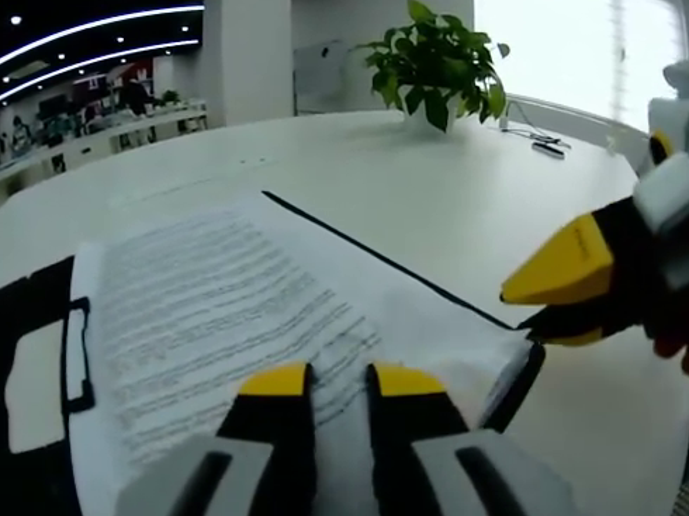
The point at x=241, y=54 lies at roughly 209.1 cm from the camera.
Comparing the point at x=208, y=148 and the point at x=149, y=421, the more distant object is the point at x=208, y=148.
Looking at the point at x=418, y=165 and the point at x=328, y=470, the camera sits closer to the point at x=328, y=470.
